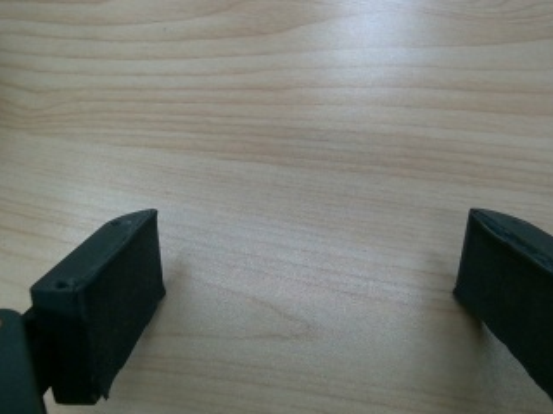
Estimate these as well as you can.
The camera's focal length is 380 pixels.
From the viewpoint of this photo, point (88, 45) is 15.0 cm away.
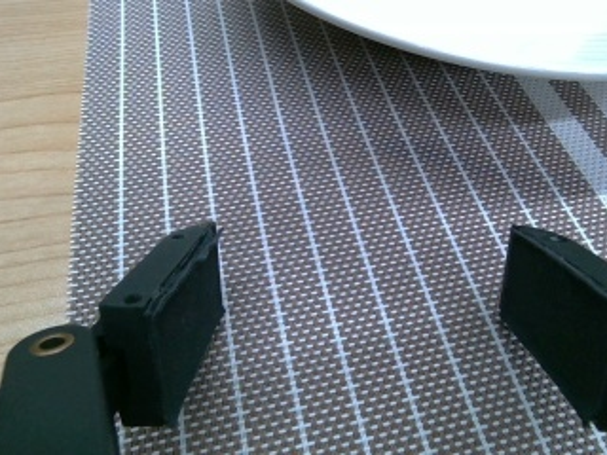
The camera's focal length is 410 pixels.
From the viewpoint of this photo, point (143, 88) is 14.5 cm away.
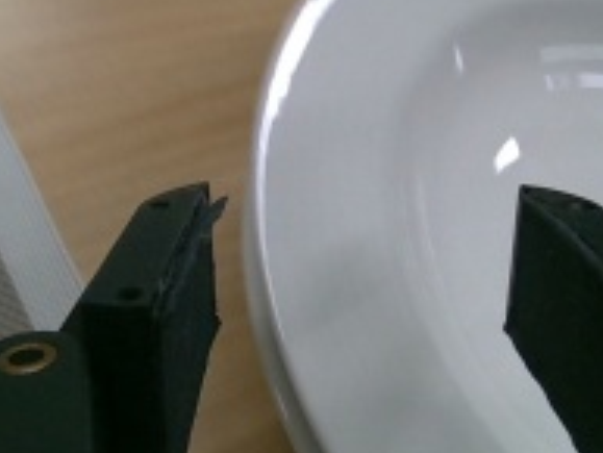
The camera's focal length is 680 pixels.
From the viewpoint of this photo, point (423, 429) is 12.4 cm away.
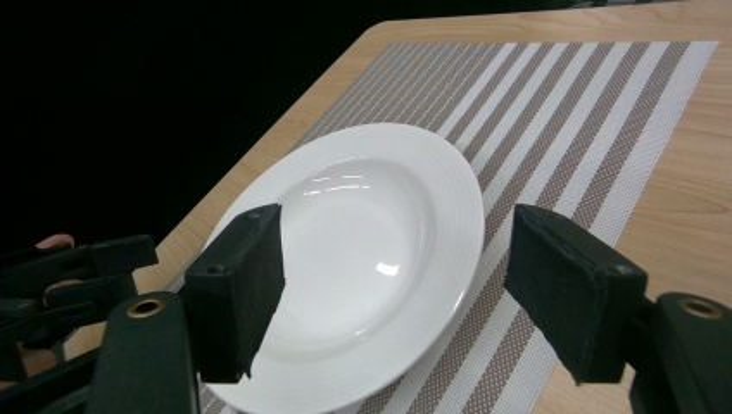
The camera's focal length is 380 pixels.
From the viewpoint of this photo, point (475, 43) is 36.5 cm away.
